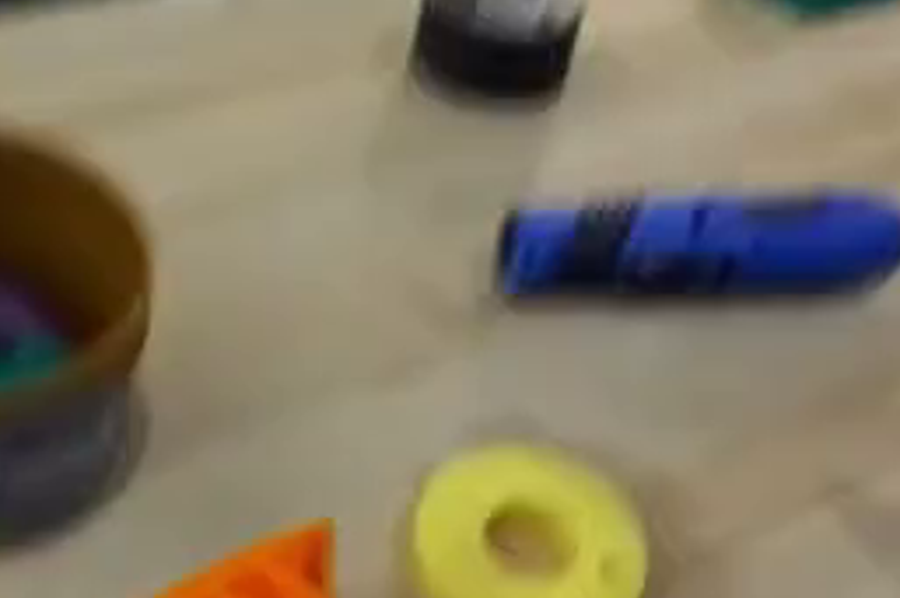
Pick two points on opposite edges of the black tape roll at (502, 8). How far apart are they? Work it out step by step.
Actual size ≈ 8.3 cm
Edge pixels: (420, 5), (573, 44)
Apparent size = √((573 − 420)² + (44 − 5)²) = 158 px
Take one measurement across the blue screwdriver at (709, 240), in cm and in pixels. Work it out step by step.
Actual size ≈ 4.4 cm
Edge pixels: (709, 196), (711, 294)
Apparent size = √((711 − 709)² + (294 − 196)²) = 98 px
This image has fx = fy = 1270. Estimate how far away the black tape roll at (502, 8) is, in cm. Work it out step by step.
Distance from the camera = focal length × actual size ÷ apparent size = 1270 × 8.3 ÷ 158 = 66.7 cm
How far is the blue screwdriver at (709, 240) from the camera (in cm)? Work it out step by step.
Distance from the camera = focal length × actual size ÷ apparent size = 1270 × 4.4 ÷ 98 = 57.0 cm
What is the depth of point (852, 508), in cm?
53.1
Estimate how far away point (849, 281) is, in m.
0.604
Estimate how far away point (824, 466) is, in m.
0.545
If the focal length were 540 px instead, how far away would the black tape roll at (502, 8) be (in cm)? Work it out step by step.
Distance from the camera = focal length × actual size ÷ apparent size = 540 × 8.3 ÷ 158 = 28.4 cm
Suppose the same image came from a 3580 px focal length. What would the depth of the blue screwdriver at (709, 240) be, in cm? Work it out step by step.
Distance from the camera = focal length × actual size ÷ apparent size = 3580 × 4.4 ÷ 98 = 160.7 cm
